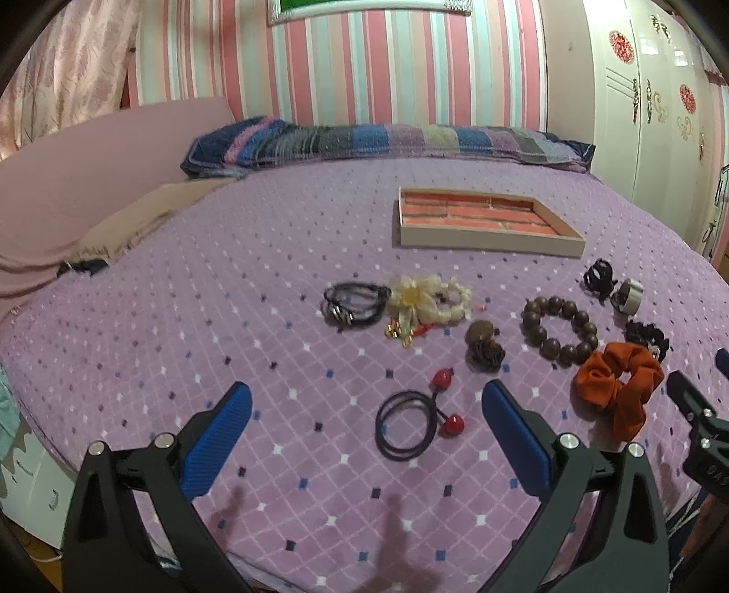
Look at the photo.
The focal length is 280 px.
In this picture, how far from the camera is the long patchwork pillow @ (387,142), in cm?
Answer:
112.3 cm.
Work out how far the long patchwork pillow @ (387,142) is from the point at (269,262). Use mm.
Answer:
1006 mm.
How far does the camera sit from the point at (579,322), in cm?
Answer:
24.5 cm.
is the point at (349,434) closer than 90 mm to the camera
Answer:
No.
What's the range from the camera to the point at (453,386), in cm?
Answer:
21.7 cm.
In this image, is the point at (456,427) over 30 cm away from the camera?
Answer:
No.
